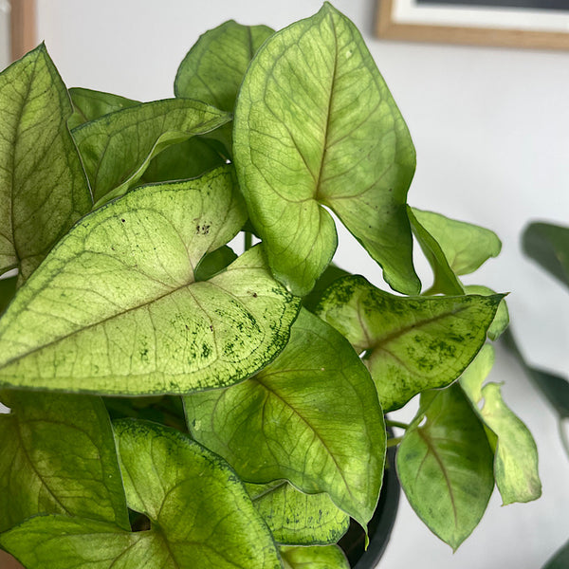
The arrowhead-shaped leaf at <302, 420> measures 0.080 meters across.
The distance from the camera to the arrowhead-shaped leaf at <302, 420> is 0.366 meters.
